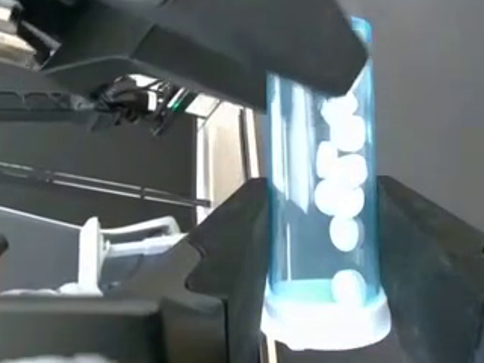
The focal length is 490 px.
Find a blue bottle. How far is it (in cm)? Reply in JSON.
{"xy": [325, 307], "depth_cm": 8.9}
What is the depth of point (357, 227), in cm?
9.1
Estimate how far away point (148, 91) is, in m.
0.861
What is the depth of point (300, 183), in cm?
9.4
